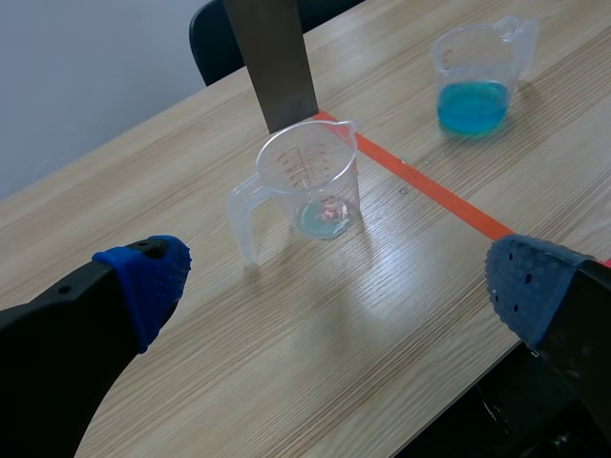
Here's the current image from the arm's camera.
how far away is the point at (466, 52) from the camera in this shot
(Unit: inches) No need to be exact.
17

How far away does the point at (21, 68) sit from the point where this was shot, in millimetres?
809

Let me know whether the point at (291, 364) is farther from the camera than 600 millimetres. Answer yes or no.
no

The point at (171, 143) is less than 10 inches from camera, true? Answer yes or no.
no

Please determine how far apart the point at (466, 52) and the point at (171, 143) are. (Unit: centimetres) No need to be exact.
42

